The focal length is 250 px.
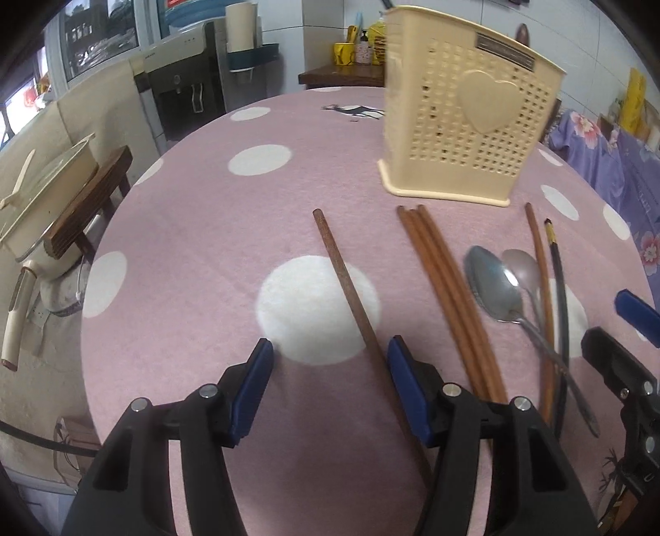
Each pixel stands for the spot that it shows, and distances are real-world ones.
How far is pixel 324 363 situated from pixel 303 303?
3.7 centimetres

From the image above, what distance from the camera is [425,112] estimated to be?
13.9 centimetres

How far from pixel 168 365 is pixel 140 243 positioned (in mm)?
126

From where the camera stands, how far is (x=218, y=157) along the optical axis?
257 mm

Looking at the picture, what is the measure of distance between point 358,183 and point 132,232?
0.223m

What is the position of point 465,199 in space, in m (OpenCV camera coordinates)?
(0.123, -0.071, 0.199)

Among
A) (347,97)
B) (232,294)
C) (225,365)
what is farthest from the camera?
(347,97)

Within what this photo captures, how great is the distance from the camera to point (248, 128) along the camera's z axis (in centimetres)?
30.9

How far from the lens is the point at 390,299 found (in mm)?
145

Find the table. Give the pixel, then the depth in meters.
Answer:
(186, 230), 0.185 meters

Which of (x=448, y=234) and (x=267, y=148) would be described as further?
(x=267, y=148)

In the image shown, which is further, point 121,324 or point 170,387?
point 121,324

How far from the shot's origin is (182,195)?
0.215 m

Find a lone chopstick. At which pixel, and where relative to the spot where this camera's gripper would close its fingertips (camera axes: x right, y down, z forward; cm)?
(350, 296), offset (1.1, -2.4, 1.6)

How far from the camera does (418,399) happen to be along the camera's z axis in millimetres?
76

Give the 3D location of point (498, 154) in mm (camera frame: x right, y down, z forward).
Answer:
(141, -103, 159)

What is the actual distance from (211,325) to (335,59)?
1.109 metres

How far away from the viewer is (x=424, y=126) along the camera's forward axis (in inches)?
5.88

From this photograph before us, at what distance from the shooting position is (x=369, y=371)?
0.397ft
